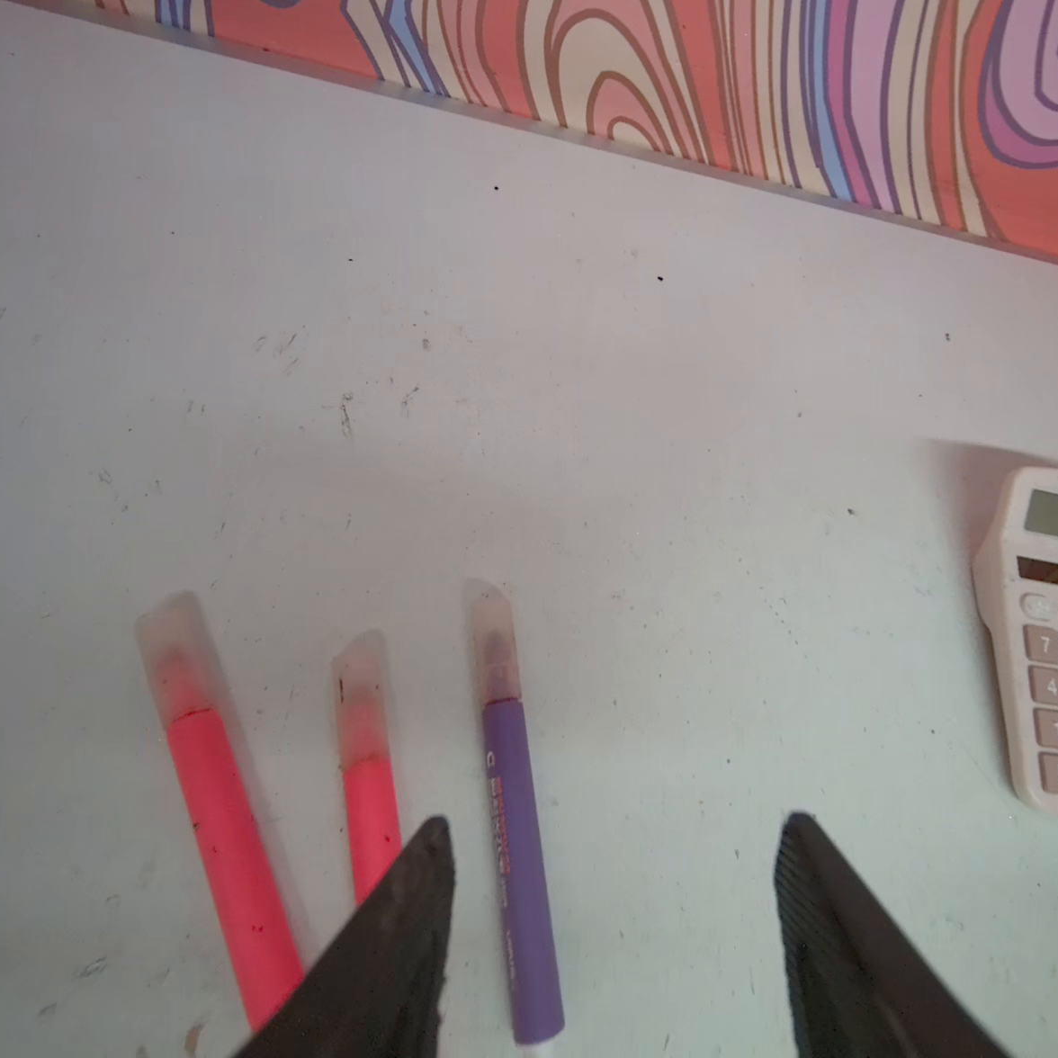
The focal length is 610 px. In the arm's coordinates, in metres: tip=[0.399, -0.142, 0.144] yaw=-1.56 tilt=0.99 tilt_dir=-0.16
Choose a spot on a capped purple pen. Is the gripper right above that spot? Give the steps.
Capped purple pen: at (519, 847)
Going straight down, the gripper lands at: (517, 863)
Gap right in the image ≈ 0.000 m
Gap up in the image ≈ 0.004 m
Image right, in the arm's axes = (cos(yaw), sin(yaw)) = (cos(-1.56), sin(-1.56)) = (0.011, -1.000)
Image up, in the arm's axes = (-sin(yaw), cos(yaw)) = (1.000, 0.011)
Move = gap right · image right + gap up · image up = 0.000 · (0.011, -1.000) + 0.004 · (1.000, 0.011) = (0.004, 0.000) m
New position = tip + move = (0.399, -0.142) + (0.004, 0.000) = (0.403, -0.142) m
Length of the move = √(0.004² + 0.000²) = 0.004 m
Lined up (within 0.02 m)? 0.004 < 0.02, so yes
